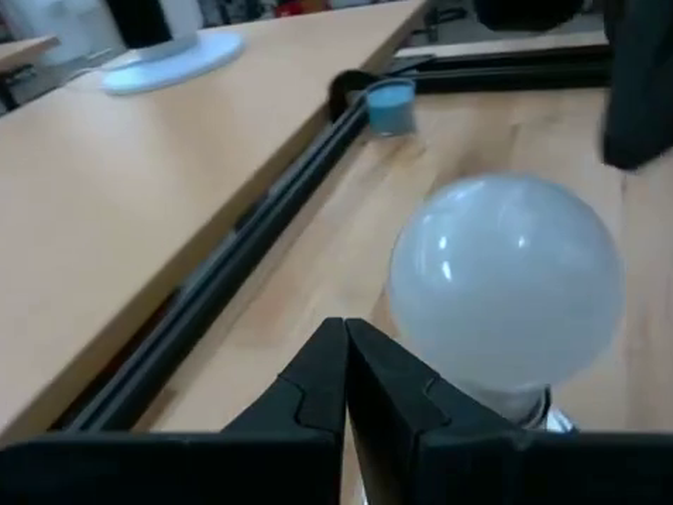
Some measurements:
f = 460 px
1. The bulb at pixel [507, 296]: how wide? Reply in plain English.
The width of the bulb at pixel [507, 296] is 0.053 metres.
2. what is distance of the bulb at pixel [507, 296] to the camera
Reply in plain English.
From the viewpoint of this photo, the bulb at pixel [507, 296] is 0.100 metres away.
